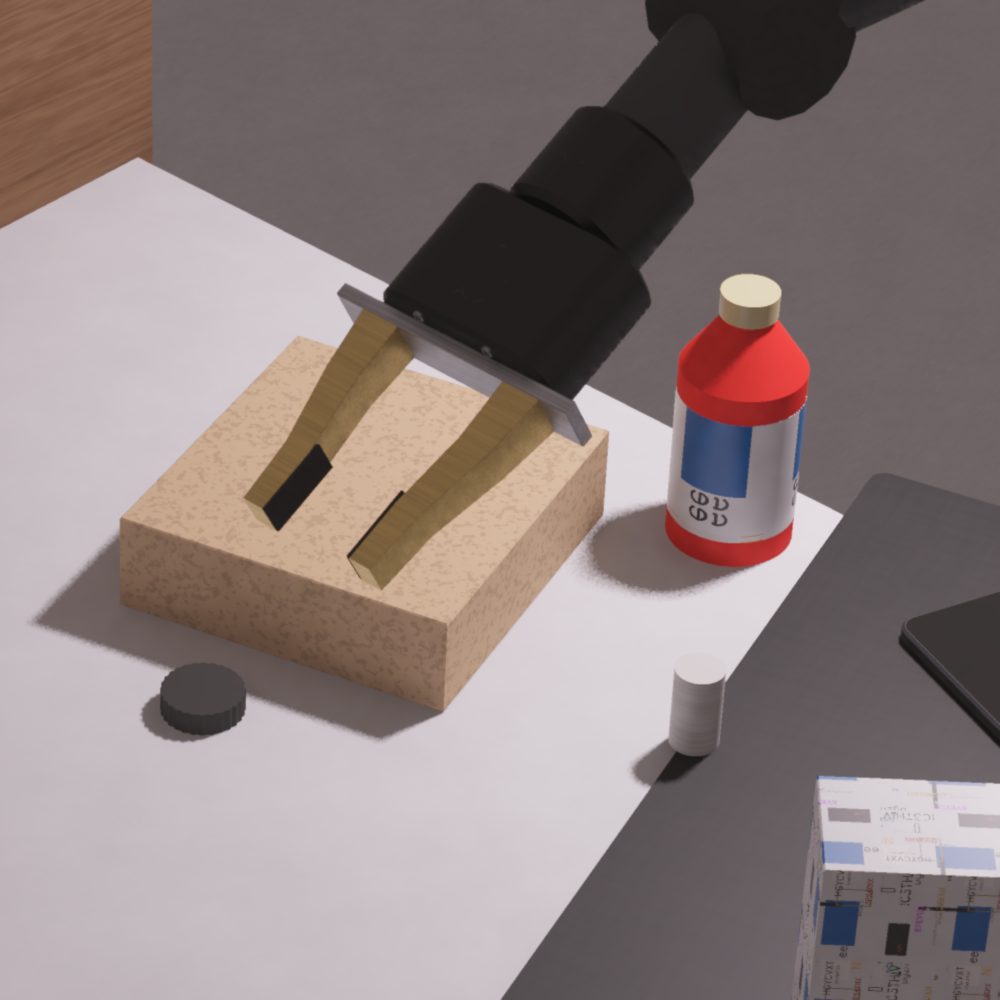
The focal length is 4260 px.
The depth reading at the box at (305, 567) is 6.8 ft.
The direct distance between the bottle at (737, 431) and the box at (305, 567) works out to 0.8 ft.
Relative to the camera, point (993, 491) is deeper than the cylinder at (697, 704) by 6.0 ft.
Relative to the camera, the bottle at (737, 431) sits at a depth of 6.9 ft.
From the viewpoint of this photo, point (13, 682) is 6.8 ft away.
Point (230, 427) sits 7.1 ft from the camera.
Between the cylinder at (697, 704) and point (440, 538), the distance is 0.5 ft.
